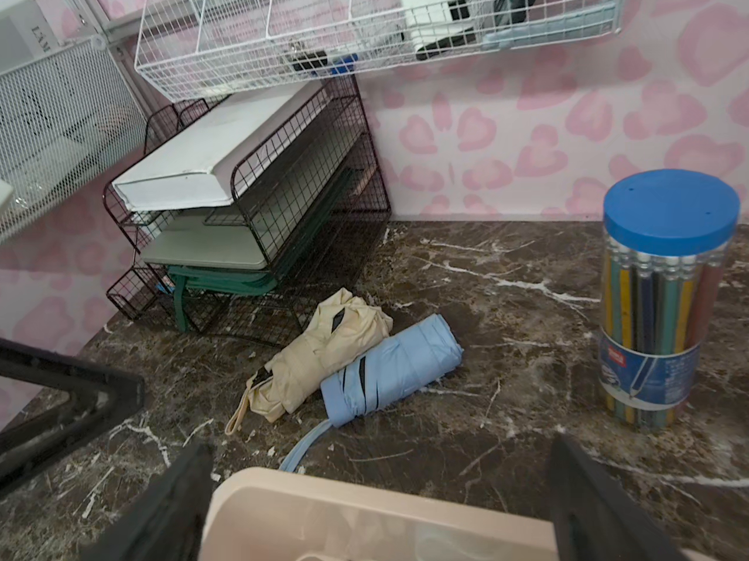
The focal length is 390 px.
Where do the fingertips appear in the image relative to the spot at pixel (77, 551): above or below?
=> above
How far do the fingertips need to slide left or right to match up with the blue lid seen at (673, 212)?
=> right 7.2 inches
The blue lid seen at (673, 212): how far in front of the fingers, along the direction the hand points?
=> 6.2 inches
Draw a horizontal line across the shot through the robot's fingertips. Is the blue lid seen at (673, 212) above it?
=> yes
